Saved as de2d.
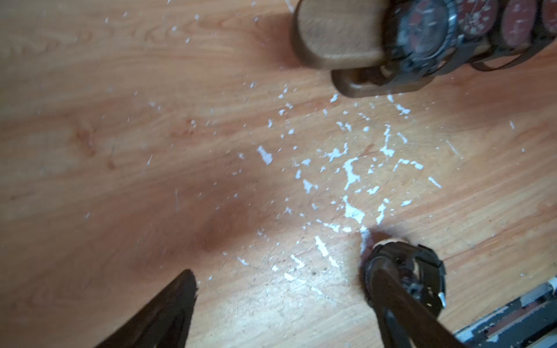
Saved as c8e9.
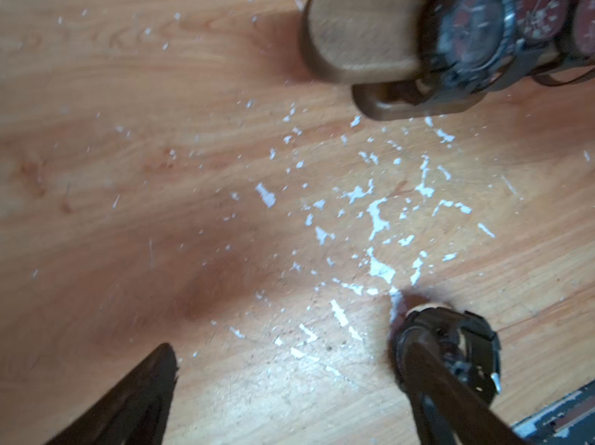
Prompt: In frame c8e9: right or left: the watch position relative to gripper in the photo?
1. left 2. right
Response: 2

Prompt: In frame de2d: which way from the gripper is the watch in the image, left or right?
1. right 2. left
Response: 1

